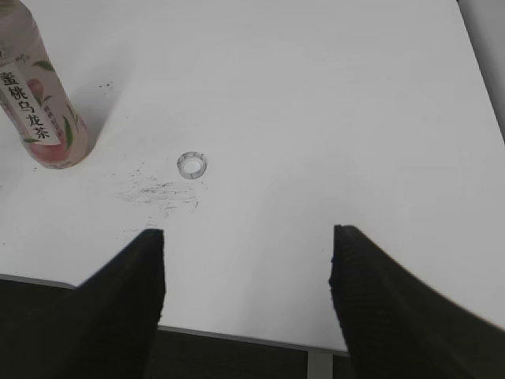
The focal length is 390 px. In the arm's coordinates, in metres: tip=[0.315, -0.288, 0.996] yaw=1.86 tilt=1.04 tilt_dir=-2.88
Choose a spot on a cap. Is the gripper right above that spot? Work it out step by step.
Cap: at (192, 163)
Where the gripper would land: (232, 374)
Gap right in the image ≈ -0.048 m
Gap up in the image ≈ 0.214 m
Image right, in the arm's axes = (cos(yaw), sin(yaw)) = (cos(1.86), sin(1.86)) = (-0.285, 0.958)
Image up, in the arm's axes = (-sin(yaw), cos(yaw)) = (-0.958, -0.285)
Move = gap right * image right + gap up * image up = -0.048 * (-0.285, 0.958) + 0.214 * (-0.958, -0.285) = (-0.191, -0.107) m
Goal = tip + move = (0.315, -0.288) + (-0.191, -0.107) = (0.124, -0.395) m
Distance to move = sqrt((-0.191)^2 + (-0.107)^2) = 0.219 m
Lined up (within 0.02 m)? 0.219 >= 0.02, so no
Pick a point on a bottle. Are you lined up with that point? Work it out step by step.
Bottle: at (40, 103)
Where the gripper would land: (232, 374)
Gap right in the image ≈ -0.184 m
Gap up in the image ≈ 0.217 m
Image right, in the arm's axes = (cos(yaw), sin(yaw)) = (cos(1.86), sin(1.86)) = (-0.285, 0.958)
Image up, in the arm's axes = (-sin(yaw), cos(yaw)) = (-0.958, -0.285)
Move = gap right * image right + gap up * image up = -0.184 * (-0.285, 0.958) + 0.217 * (-0.958, -0.285) = (-0.155, -0.238) m
Goal = tip + move = (0.315, -0.288) + (-0.155, -0.238) = (0.160, -0.526) m
Distance to move = sqrt((-0.155)^2 + (-0.238)^2) = 0.284 m
Lined up (within 0.02 m)? 0.284 >= 0.02, so no
